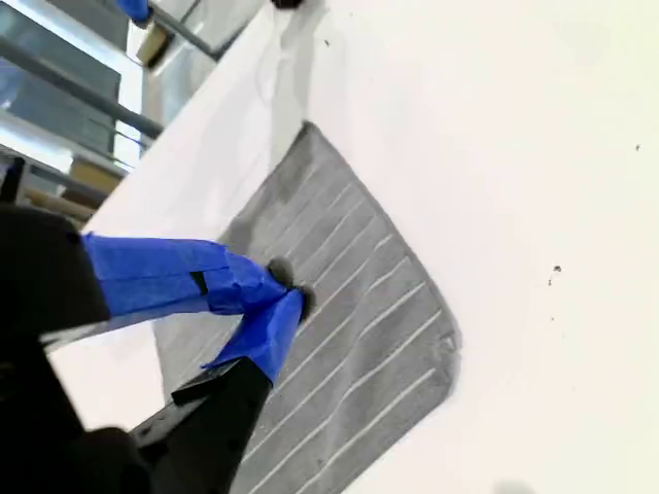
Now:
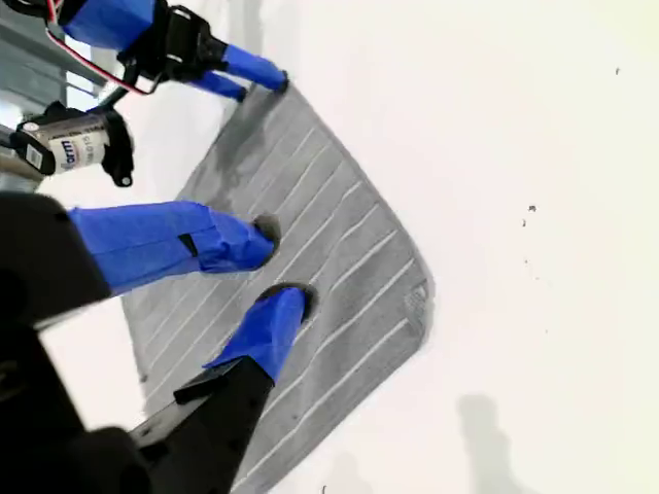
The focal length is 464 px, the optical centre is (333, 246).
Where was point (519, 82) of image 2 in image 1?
[544, 152]
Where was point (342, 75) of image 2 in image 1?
[378, 137]
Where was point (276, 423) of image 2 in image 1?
[301, 466]
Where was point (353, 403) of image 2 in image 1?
[378, 451]
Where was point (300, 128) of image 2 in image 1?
[337, 184]
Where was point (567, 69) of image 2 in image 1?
[590, 142]
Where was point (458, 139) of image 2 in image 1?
[486, 200]
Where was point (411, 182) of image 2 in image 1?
[440, 238]
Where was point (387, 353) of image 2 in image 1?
[413, 401]
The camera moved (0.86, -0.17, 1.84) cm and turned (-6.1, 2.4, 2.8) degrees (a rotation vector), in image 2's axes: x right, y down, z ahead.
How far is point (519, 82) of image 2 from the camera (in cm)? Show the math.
Same point in image 1: (544, 152)
Lens distortion: small
Without the rotation = (544, 152) rotated by (6.1, -2.4, -2.8) degrees = (521, 91)
Disparity in y = 91 − 82 = 9 px, too small to triangulate
Depth by eye ≈ 24.8 cm
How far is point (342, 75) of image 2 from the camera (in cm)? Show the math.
Same point in image 1: (378, 137)
Lens distortion: small
Without the rotation = (378, 137) rotated by (6.1, -2.4, -2.8) degrees = (353, 82)
Disparity in x = 353 − 342 = 11 px
Pixels from centre = 353 − 333 = 20 px
Depth = (focal length × move right − pixels from centre × move ahead) / disparity = (464 × 0.86 − 20 × 1.84) / 11 = (399.04 − 36.8) / 11 = 362.24 / 11 = 32.9 cm
